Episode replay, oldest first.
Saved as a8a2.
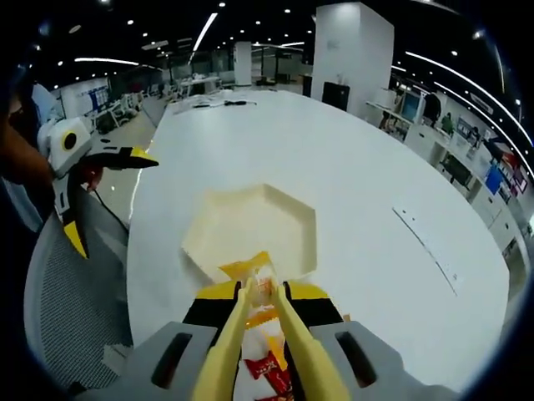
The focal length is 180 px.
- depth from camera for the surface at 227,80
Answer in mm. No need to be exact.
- Looks like 4682 millimeters.
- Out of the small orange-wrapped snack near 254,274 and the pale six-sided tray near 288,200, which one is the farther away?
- Probably the pale six-sided tray.
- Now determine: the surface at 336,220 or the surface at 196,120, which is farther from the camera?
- I'd go with the surface at 196,120.
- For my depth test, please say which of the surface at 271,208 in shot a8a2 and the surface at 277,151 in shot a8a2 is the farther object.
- Farther: the surface at 277,151 in shot a8a2
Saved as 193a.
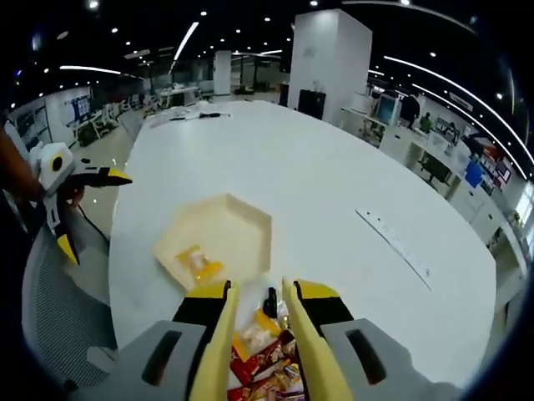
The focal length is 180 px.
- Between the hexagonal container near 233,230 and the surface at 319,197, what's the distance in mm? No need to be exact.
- About 235 millimeters.
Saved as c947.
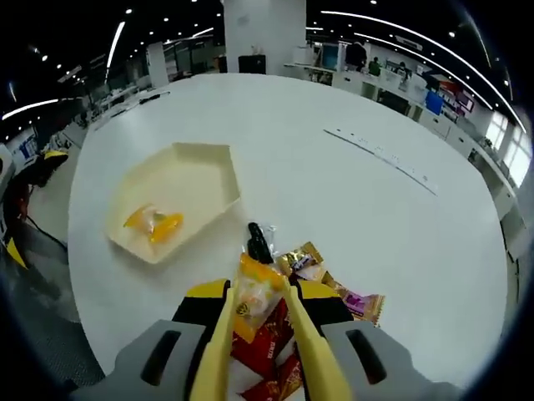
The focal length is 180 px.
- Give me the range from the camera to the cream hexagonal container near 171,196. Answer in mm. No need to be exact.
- Roughly 228 millimeters.
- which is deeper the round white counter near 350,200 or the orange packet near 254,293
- The round white counter, it's more distant.
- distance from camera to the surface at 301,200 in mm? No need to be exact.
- 227 millimeters.
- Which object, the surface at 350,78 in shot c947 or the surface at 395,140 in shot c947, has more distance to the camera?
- The surface at 350,78 in shot c947 is the more distant one.
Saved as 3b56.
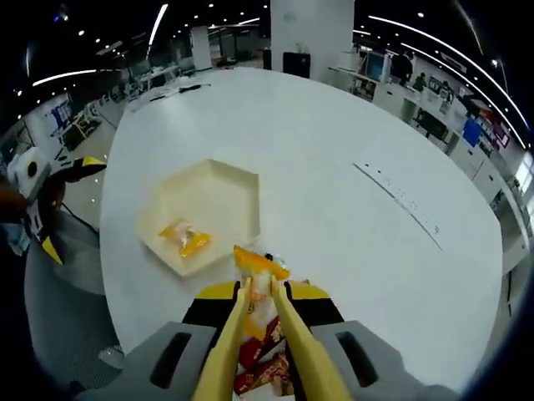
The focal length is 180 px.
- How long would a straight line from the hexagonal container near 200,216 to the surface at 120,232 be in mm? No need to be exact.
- Around 182 millimeters, point to point.
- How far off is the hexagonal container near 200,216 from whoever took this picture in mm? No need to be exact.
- It's about 279 millimeters away.
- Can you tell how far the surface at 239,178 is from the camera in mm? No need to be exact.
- The depth is 310 millimeters.
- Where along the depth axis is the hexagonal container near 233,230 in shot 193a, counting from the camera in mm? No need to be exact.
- The camera is 335 millimeters from the hexagonal container near 233,230 in shot 193a.
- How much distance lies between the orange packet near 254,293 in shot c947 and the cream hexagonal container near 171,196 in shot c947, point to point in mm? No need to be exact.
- About 176 millimeters apart.
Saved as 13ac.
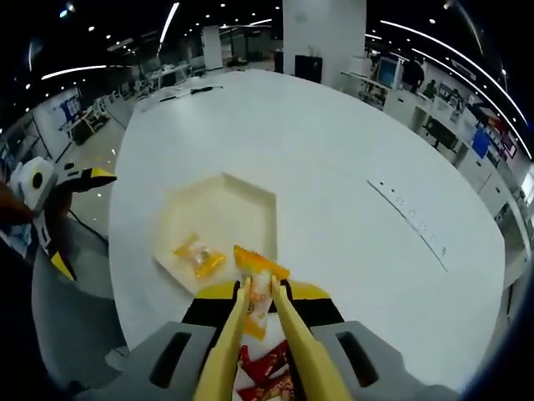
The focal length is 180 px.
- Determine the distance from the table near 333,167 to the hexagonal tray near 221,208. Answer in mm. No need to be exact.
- About 268 millimeters.
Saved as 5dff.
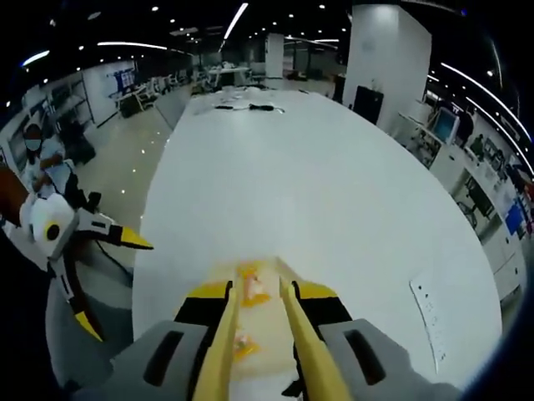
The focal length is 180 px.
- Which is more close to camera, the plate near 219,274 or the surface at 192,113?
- The plate near 219,274 is closest.
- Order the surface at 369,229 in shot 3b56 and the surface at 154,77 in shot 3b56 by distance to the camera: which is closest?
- Closer: the surface at 369,229 in shot 3b56
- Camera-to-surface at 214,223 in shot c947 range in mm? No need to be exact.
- 191 millimeters from the camera.
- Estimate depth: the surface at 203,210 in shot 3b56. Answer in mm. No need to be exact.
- Maybe 286 millimeters.
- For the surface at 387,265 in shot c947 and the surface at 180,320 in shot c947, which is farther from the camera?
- The surface at 387,265 in shot c947, I'd say.
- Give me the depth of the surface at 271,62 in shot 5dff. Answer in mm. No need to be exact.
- About 4165 millimeters.
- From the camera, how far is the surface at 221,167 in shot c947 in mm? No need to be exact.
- About 259 millimeters.
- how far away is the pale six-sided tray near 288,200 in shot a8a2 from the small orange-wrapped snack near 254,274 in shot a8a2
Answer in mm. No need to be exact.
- That's roughly 204 millimeters.
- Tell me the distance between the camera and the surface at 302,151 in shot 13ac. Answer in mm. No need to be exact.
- Its depth is about 422 millimeters.
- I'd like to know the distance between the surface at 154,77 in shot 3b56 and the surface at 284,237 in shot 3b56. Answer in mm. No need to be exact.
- Roughly 5627 millimeters.
